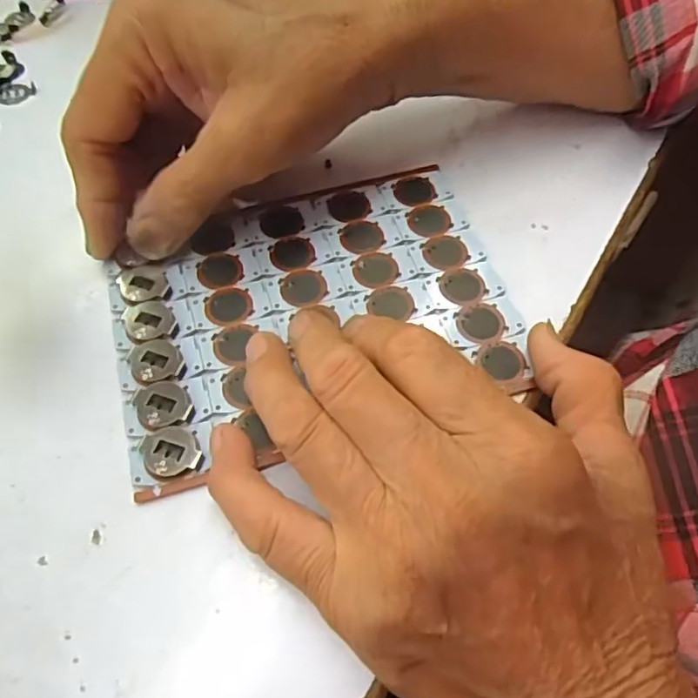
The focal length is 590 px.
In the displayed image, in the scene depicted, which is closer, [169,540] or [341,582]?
[341,582]

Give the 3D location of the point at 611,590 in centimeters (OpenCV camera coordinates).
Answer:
(6.9, 6.4, 15.6)

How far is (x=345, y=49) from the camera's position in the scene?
0.20m

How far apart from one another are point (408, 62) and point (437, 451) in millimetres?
149

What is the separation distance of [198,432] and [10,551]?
0.219ft

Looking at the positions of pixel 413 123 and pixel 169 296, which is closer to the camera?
pixel 169 296

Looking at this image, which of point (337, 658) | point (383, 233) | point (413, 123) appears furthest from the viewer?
point (413, 123)

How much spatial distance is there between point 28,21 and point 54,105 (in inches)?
3.23

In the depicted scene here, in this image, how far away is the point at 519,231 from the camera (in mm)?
254

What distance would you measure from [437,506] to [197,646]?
0.277 ft

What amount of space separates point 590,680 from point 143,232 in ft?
0.68

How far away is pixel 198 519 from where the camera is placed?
19.1cm

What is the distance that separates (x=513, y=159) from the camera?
0.915 ft

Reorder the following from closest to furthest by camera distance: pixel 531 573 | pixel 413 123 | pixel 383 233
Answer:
1. pixel 531 573
2. pixel 383 233
3. pixel 413 123

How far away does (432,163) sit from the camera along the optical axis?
276 mm

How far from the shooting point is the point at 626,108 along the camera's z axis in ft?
0.90

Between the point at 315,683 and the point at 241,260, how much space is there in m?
0.16

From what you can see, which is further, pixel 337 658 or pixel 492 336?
pixel 492 336

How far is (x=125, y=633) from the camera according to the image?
0.17m

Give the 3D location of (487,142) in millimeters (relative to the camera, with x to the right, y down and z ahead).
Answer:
(67, -99, 284)

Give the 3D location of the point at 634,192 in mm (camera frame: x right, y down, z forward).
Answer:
(128, -70, 265)

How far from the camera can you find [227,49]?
0.645ft

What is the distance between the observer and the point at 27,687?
0.548ft
